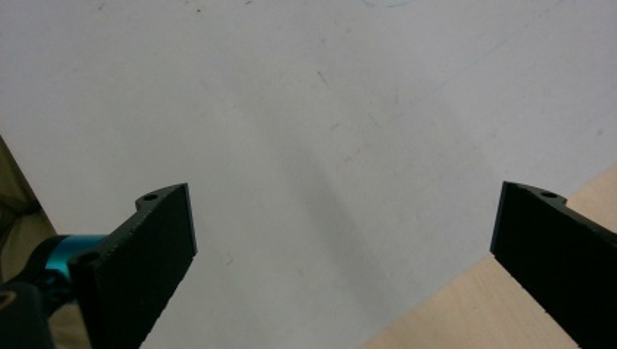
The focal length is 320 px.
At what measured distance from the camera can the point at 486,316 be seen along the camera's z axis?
24.9cm

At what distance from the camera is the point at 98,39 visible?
0.852 ft

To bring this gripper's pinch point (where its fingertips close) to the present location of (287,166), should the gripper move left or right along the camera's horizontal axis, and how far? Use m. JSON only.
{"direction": "left", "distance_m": 0.025}

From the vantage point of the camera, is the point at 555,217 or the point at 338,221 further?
the point at 338,221

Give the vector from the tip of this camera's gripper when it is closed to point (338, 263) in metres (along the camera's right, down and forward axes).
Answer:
(0.014, 0.061, 0.126)

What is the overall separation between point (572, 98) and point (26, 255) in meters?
0.56

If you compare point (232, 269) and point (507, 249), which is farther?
point (232, 269)

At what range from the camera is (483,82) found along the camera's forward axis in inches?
9.81

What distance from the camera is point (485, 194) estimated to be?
24.1cm

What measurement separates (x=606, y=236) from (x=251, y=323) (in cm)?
22.3

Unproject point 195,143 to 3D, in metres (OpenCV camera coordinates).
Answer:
(-0.088, -0.024, 0.248)

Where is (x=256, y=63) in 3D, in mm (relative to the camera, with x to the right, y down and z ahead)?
(-41, -89, 254)

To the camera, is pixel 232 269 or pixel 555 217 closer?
pixel 555 217

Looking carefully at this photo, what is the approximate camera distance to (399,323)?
24.5 centimetres

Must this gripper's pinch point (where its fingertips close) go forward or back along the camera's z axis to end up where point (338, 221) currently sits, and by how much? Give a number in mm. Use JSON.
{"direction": "forward", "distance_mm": 128}

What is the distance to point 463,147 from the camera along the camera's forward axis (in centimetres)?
24.4

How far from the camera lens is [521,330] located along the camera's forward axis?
247mm

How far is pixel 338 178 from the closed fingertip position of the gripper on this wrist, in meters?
0.13

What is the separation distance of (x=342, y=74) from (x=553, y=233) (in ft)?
0.66

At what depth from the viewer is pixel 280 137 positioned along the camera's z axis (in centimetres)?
24.8

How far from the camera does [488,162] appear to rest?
243mm

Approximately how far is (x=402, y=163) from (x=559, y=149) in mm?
123

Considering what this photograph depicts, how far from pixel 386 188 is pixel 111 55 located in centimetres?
24.7

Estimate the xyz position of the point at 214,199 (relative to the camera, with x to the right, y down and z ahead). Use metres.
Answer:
(-0.072, 0.020, 0.244)

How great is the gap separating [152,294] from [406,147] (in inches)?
8.27
